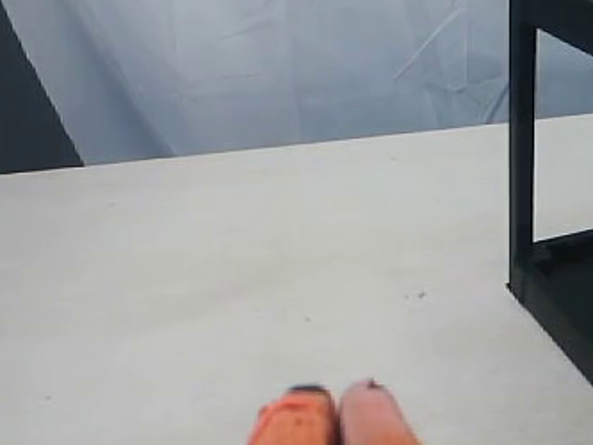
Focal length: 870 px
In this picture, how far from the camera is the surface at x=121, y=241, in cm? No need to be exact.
61cm
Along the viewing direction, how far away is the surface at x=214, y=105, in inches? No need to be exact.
33in
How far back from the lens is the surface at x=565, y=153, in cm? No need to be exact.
66cm
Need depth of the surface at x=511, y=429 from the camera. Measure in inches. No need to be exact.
16in
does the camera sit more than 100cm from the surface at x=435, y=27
nope
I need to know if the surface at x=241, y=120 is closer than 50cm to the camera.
nope
